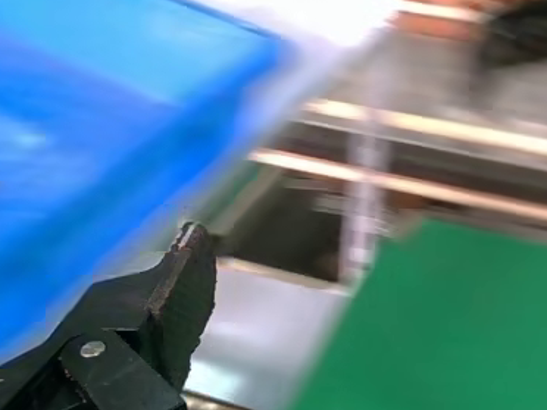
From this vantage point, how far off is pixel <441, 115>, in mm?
Approximately 1006 millimeters.
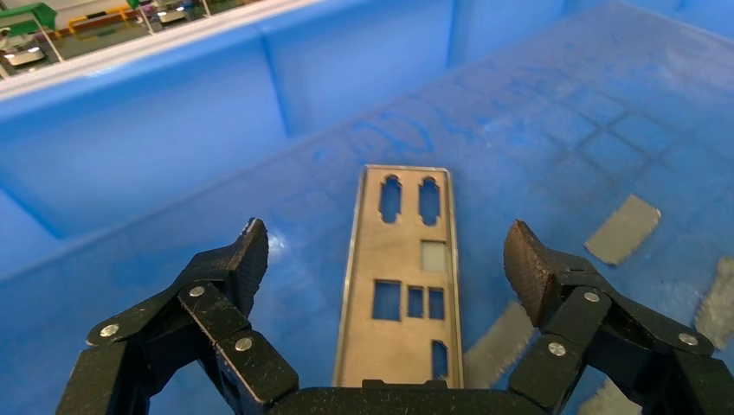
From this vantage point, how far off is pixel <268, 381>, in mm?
Approximately 76 millimeters.
